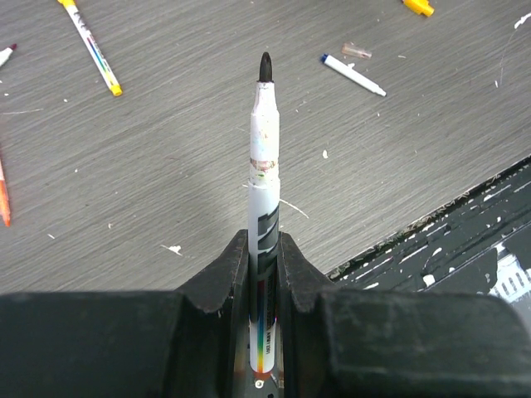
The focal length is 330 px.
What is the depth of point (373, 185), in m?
0.364
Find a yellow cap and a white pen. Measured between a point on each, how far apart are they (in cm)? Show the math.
Yellow cap: at (114, 89), depth ≈ 32.7 cm
White pen: at (327, 60), depth ≈ 35.7 cm
Gap in the image plane ≈ 22.5 cm
Depth gap = 35.7 - 32.7 = 3.0 cm
Distance = √(gap in the image plane² + depth gap²) = √(22.5² + 3.0²) = 22.7 cm
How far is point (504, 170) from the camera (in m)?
0.386
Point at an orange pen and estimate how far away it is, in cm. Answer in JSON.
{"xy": [4, 201], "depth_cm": 31.1}
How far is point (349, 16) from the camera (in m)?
0.371
